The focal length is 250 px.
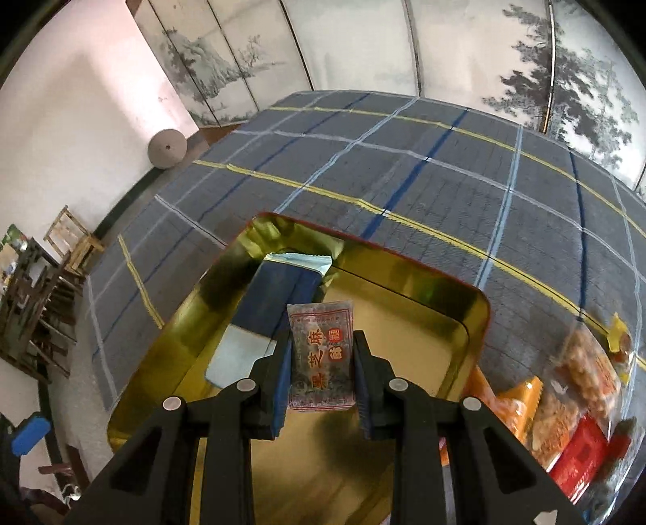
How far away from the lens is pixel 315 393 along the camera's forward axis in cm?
10.2

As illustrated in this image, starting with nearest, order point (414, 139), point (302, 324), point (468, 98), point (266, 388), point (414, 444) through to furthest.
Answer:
1. point (414, 444)
2. point (266, 388)
3. point (302, 324)
4. point (414, 139)
5. point (468, 98)

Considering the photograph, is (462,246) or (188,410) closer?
(188,410)

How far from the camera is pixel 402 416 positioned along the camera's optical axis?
0.211 ft

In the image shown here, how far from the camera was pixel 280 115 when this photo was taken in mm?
530

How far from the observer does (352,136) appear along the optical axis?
0.39 metres

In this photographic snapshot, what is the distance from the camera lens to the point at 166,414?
5.7 cm

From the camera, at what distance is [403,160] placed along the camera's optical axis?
32.4 cm

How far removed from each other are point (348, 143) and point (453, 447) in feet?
1.39

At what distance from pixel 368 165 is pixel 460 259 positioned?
0.19 meters

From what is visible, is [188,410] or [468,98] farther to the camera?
[468,98]

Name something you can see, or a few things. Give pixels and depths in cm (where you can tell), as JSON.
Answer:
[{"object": "gold tin tray", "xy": [424, 306]}, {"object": "grey sesame candy packet", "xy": [321, 355], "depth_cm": 10.8}]

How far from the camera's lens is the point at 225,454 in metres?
0.05

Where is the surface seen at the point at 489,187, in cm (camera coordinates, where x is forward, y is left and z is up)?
(26.2, -21.7, 11.7)

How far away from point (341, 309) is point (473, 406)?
73mm

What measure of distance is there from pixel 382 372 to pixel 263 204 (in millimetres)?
323

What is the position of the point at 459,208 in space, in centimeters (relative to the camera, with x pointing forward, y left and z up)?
(25.9, -16.1, 8.2)

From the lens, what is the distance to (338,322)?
0.374 ft
